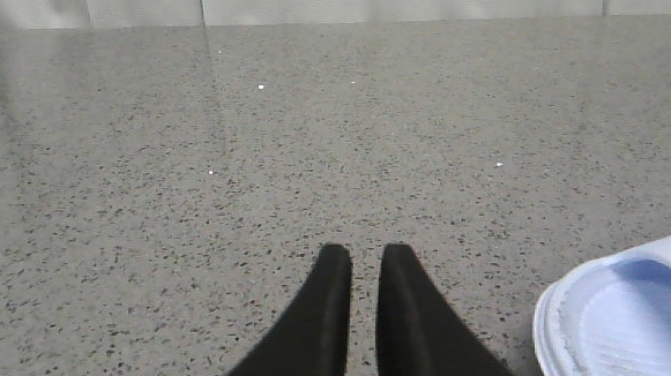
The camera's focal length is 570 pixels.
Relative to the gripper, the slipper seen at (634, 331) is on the right.
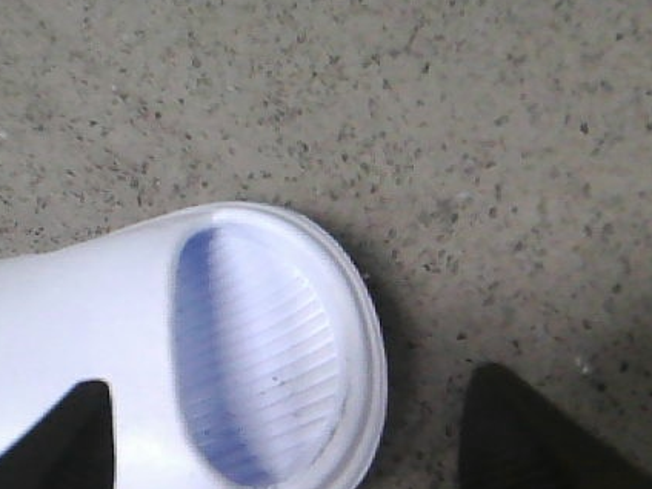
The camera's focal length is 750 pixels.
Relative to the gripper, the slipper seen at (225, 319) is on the left.
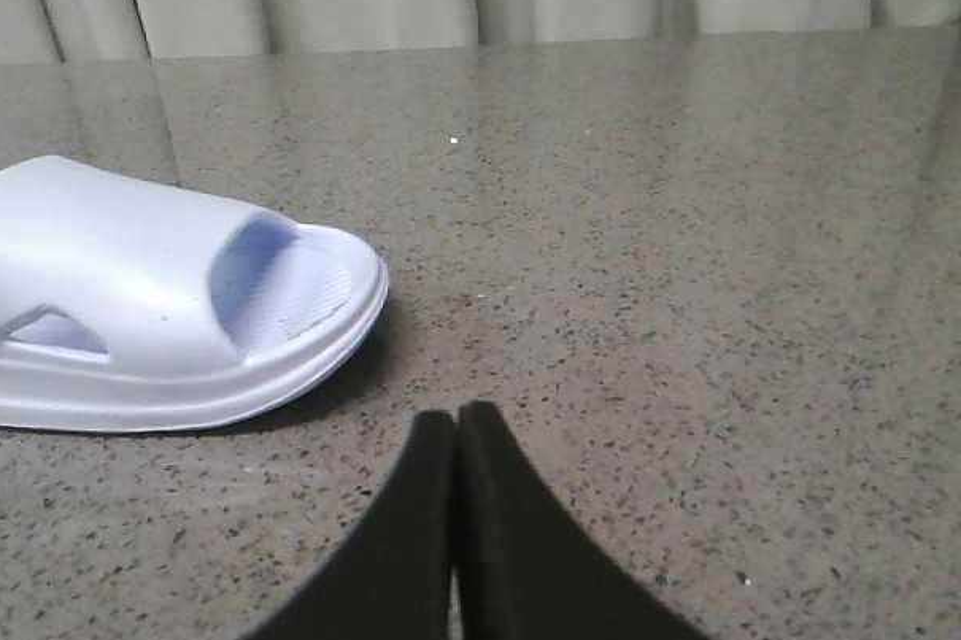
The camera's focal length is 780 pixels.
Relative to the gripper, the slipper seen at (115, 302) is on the left.
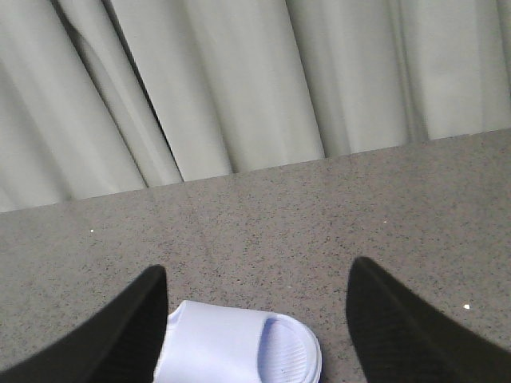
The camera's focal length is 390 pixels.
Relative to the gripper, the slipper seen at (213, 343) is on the left.
